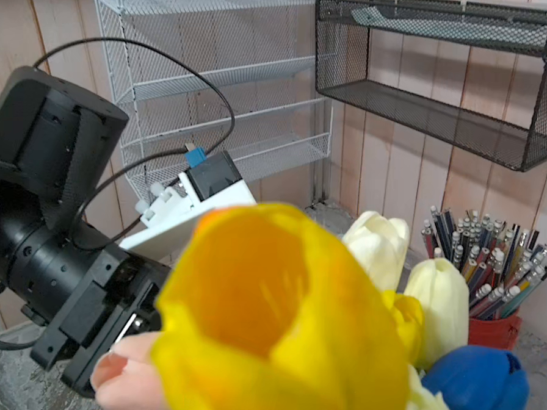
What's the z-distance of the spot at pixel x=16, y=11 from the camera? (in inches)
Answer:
20.8 inches.
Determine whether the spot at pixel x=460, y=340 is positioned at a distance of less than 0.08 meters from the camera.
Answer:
No.
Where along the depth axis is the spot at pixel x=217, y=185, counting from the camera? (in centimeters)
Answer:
27.4 centimeters.
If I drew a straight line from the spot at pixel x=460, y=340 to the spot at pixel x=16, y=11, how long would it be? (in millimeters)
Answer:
604 millimeters.
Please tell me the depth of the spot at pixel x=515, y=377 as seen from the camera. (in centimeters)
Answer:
13.9 centimeters.
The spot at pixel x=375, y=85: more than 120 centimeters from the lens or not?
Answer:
No.
